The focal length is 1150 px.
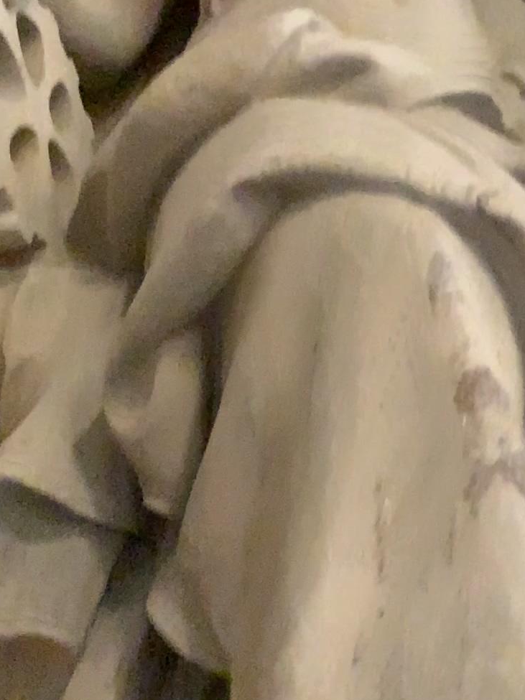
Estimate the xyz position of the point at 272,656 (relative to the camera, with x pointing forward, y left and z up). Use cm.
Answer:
(105, -1, -27)

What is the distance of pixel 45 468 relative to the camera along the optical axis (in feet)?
5.01

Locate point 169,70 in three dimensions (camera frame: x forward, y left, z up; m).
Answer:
(1.56, 0.13, 0.38)

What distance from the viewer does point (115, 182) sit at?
1662 mm

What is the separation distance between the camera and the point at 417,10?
2025mm

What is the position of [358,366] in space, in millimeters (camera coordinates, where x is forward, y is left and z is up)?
(1089, -91, -15)

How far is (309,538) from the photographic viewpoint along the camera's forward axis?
1.05 m

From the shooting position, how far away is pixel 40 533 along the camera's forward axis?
1536 millimetres

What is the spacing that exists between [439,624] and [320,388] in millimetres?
252

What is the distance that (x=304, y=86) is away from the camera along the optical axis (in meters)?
1.55

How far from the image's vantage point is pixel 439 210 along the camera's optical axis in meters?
1.16

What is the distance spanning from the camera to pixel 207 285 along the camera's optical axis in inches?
51.5

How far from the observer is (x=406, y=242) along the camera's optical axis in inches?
44.2
